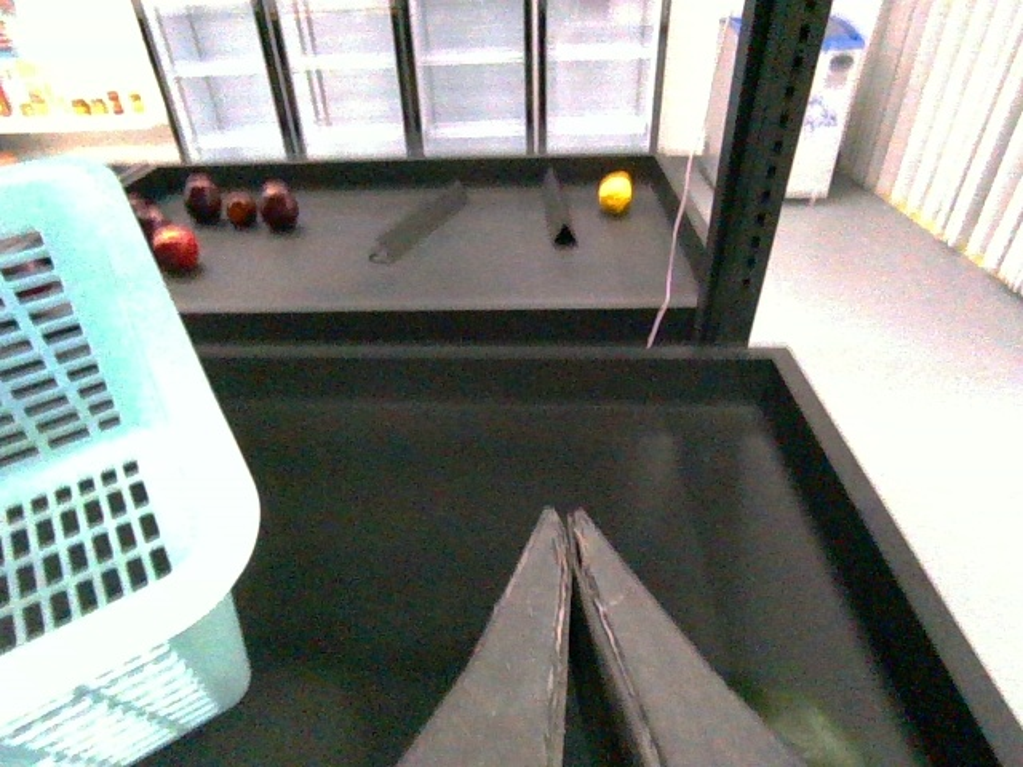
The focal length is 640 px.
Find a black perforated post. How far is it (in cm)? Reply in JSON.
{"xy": [784, 31], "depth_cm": 56.9}
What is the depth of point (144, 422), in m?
0.413
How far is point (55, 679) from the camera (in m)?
0.165
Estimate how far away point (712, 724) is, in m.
0.060
